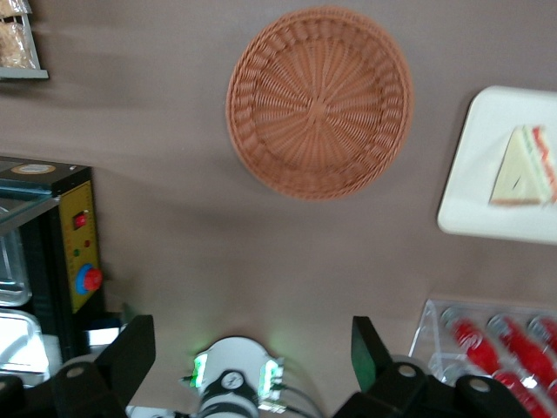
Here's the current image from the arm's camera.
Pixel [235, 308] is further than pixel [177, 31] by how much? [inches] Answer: 7.8
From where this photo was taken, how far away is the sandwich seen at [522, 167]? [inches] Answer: 24.1
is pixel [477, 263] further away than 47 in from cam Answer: No
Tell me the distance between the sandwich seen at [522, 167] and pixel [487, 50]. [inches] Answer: 8.6
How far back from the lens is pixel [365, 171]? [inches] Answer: 22.8
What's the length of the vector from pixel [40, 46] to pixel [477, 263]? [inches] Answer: 35.1
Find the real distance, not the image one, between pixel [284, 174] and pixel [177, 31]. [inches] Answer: 11.3
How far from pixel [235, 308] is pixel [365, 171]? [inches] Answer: 15.9
